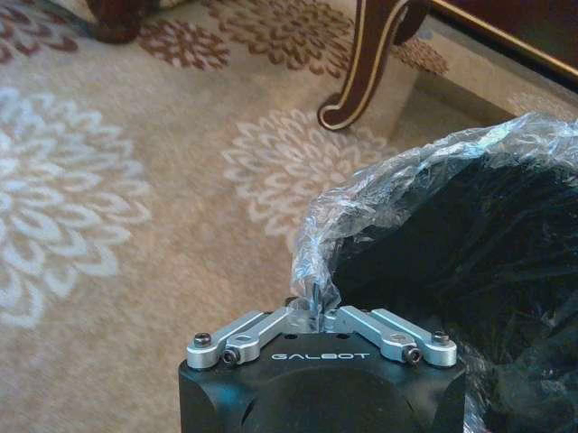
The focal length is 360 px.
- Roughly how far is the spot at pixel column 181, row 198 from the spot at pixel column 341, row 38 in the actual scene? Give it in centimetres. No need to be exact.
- Roughly 90 cm
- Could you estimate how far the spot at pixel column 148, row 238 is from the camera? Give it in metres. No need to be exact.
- Roughly 0.52 m
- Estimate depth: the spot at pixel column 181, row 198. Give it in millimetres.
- Roughly 588 mm
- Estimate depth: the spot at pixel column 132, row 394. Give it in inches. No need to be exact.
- Roughly 16 in
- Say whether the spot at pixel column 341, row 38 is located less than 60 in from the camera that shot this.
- Yes
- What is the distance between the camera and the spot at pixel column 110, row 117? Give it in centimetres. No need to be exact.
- Roughly 65 cm
